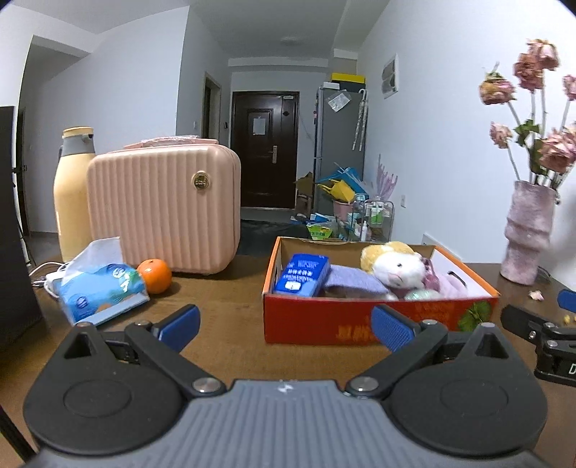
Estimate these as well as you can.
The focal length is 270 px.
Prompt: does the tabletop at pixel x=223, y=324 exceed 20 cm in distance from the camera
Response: yes

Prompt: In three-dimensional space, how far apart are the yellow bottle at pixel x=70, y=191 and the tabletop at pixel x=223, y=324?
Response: 44.0 cm

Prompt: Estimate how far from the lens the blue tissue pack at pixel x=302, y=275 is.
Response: 34.3 cm

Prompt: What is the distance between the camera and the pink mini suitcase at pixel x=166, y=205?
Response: 42.9 cm

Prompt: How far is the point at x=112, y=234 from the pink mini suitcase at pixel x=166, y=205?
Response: 13.8 cm

